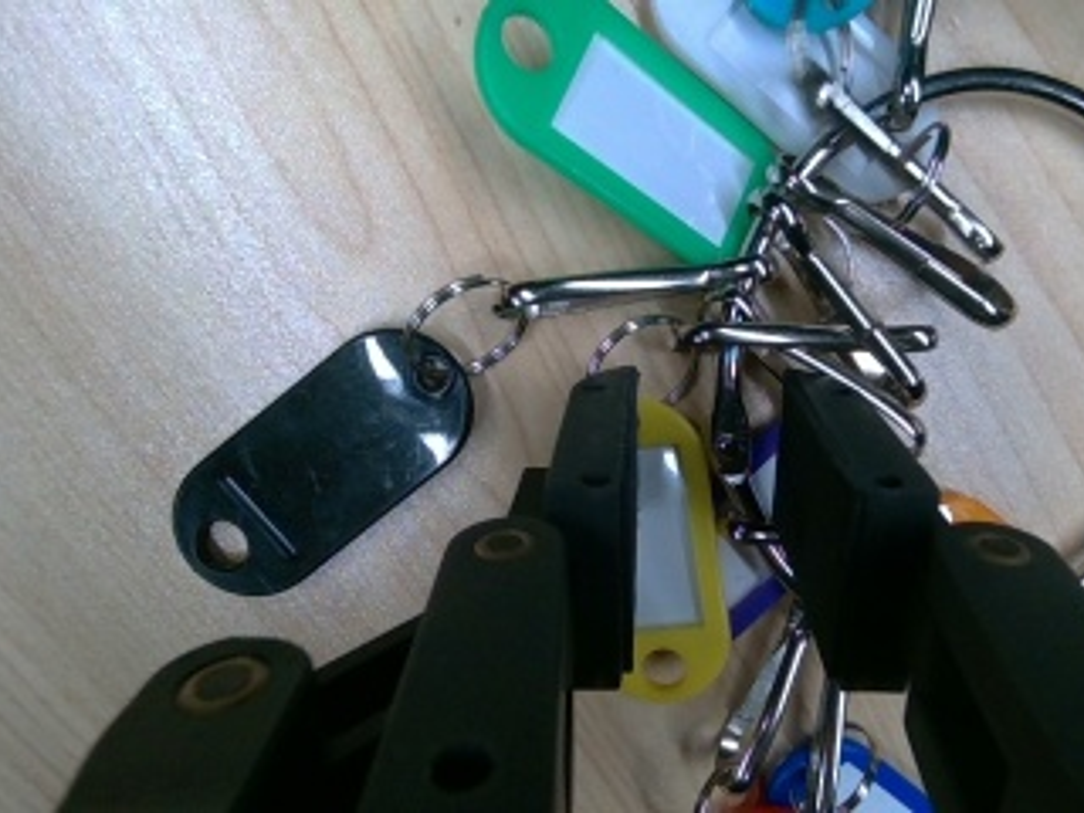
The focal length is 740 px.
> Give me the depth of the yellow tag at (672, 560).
approx. 9.5 cm
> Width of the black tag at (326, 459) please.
approx. 2.2 cm
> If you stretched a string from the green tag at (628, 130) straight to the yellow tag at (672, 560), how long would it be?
approx. 5.8 cm
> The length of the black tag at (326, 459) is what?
approx. 4.9 cm
